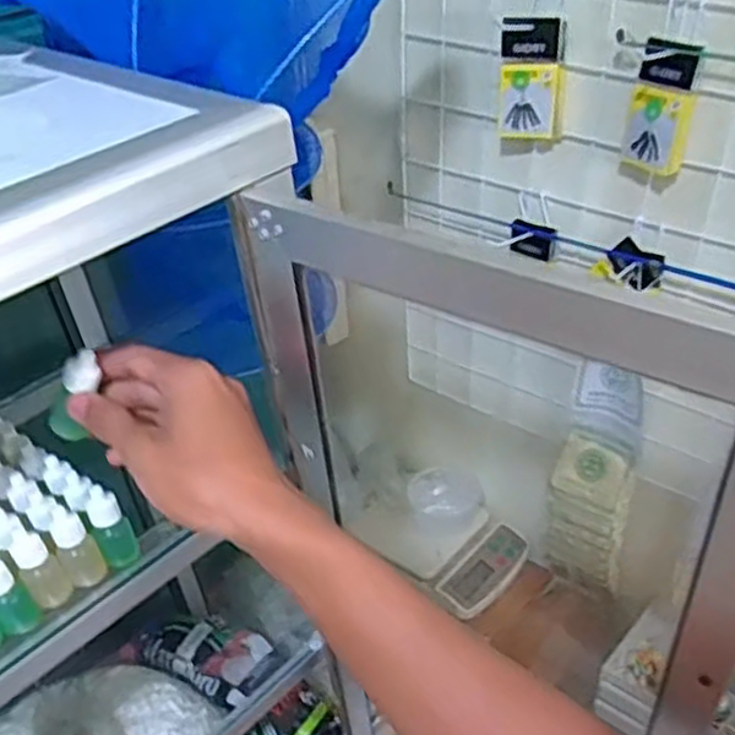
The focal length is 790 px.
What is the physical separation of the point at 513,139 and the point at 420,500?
469 millimetres

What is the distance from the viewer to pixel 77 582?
0.48 m

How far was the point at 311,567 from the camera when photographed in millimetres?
401

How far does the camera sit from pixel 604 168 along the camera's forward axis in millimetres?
768

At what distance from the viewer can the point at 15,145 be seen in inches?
16.42

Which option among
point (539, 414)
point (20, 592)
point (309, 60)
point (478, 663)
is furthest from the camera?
point (539, 414)

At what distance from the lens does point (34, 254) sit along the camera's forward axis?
367 mm

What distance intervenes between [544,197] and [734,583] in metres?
0.48

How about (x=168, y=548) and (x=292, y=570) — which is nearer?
(x=292, y=570)

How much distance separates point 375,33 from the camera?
86.0cm

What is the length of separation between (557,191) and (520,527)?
452 mm

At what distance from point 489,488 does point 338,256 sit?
0.71 m

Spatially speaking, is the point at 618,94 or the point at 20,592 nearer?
the point at 20,592

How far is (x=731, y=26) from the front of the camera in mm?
643

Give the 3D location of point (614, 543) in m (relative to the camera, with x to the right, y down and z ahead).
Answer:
(0.291, 0.208, 0.898)

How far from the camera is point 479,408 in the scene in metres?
1.00

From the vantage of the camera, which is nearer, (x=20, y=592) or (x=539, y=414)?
(x=20, y=592)

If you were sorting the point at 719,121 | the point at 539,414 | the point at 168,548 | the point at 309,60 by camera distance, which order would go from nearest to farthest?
the point at 168,548
the point at 309,60
the point at 719,121
the point at 539,414

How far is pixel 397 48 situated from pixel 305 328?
0.49m

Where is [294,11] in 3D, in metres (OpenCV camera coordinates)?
(-0.044, -0.217, 0.560)

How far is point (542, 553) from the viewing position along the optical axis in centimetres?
104.0

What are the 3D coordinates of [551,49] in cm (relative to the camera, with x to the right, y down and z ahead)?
(15.7, -25.7, 72.4)

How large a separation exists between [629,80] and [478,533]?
568 mm
